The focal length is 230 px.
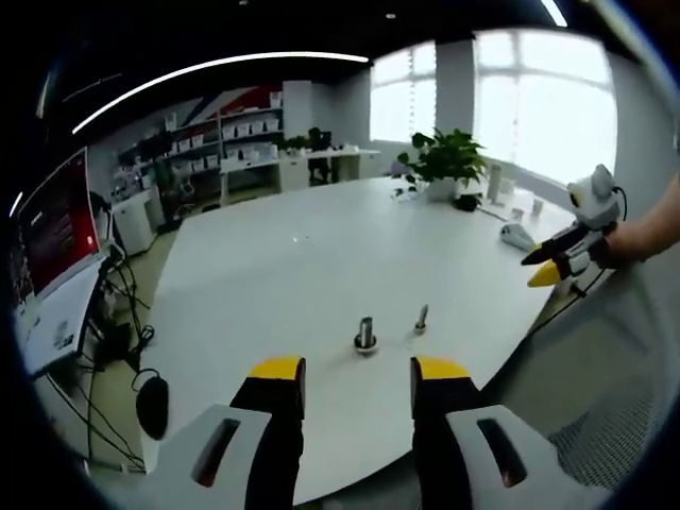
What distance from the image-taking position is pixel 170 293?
1.446 feet

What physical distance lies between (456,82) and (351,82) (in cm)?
320.3

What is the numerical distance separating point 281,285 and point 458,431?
0.475m

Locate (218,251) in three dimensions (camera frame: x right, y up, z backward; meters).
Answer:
(-0.427, 0.029, -0.622)

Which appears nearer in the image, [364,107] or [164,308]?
[164,308]

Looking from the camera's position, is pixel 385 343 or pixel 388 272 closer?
pixel 385 343

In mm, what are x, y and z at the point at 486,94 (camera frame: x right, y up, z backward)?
(1617, 2027, -1821)

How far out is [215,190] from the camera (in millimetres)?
4319

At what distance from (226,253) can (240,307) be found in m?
0.273

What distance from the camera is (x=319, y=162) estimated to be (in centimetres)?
407.8

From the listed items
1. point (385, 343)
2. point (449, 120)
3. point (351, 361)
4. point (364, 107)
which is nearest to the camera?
point (351, 361)

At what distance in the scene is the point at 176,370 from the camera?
270 millimetres

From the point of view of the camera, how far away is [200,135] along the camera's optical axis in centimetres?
370.4

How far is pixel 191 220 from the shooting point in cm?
89.9

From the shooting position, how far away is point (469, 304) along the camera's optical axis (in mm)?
416

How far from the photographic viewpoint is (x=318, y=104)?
15.874 ft

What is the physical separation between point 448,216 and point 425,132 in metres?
2.948
